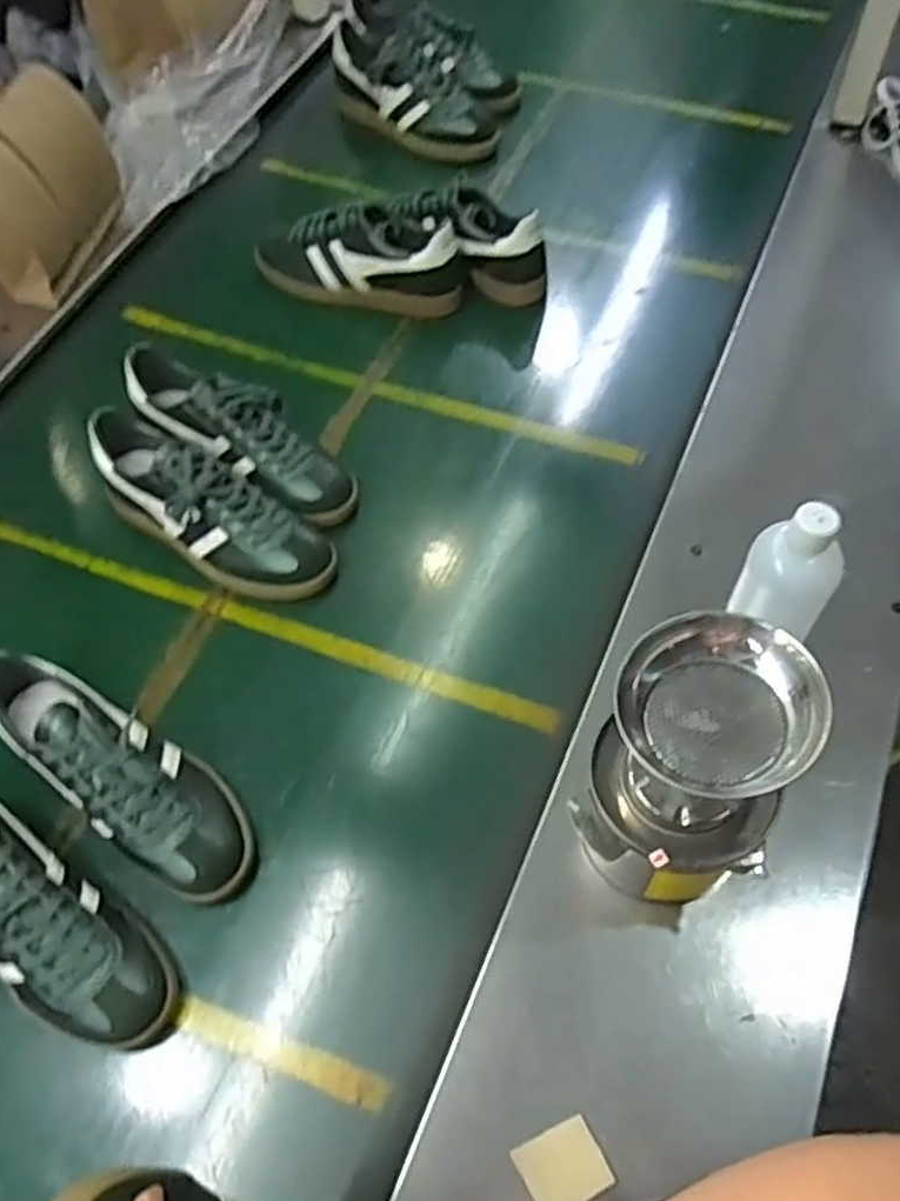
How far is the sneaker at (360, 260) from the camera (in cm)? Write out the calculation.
Opposite edges: (255, 250), (466, 283)
Actual size across the line of sight ~ 26.9 cm
Size in pixels = sqrt((466 - 255)**2 + (283 - 250)**2) = 214 px
Focal length ~ 830 px
Depth = focal length * actual size / size in pixels = 830 * 26.9 / 214 = 104.3 cm
